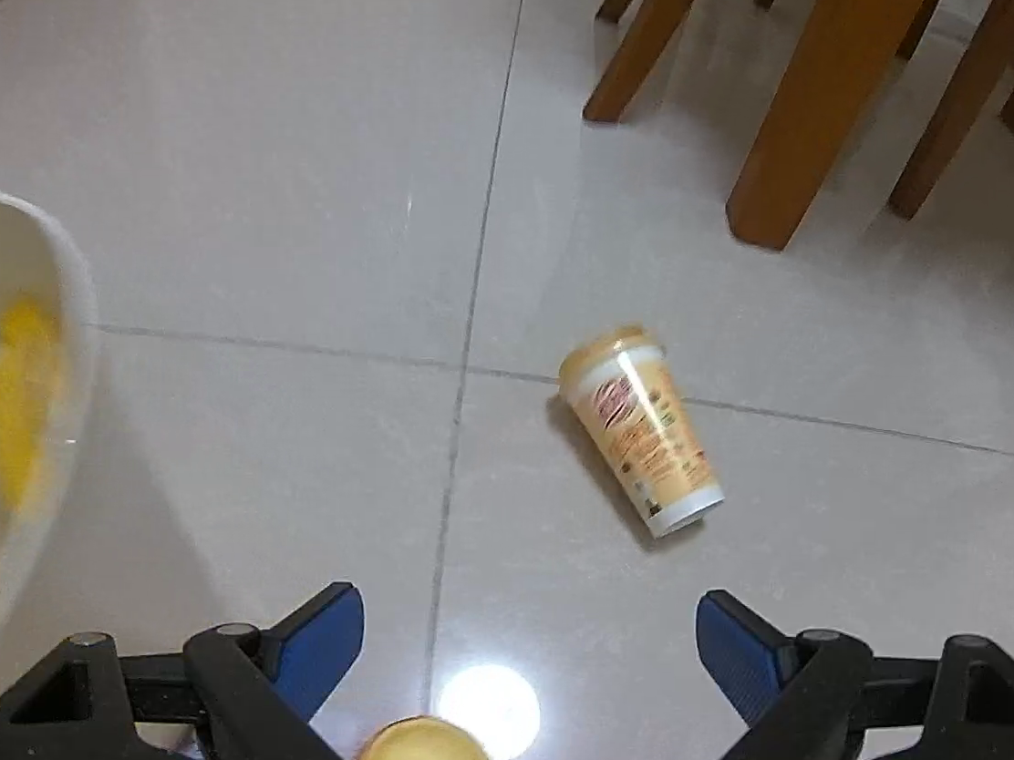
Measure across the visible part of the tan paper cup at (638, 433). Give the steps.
Actual size ≈ 6.8 cm
Endpoints: (599, 453), (686, 411)
Apparent size = √((686 − 599)² + (453 − 411)²) = 97 px
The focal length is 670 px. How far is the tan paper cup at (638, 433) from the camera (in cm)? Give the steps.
Depth = focal length × actual size ÷ apparent size = 670 × 6.8 ÷ 97 = 47.0 cm
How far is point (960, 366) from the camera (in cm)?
66.3
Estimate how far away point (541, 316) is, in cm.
57.6
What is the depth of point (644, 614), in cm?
46.1
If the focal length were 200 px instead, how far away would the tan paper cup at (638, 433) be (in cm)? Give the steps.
Depth = focal length × actual size ÷ apparent size = 200 × 6.8 ÷ 97 = 14.0 cm
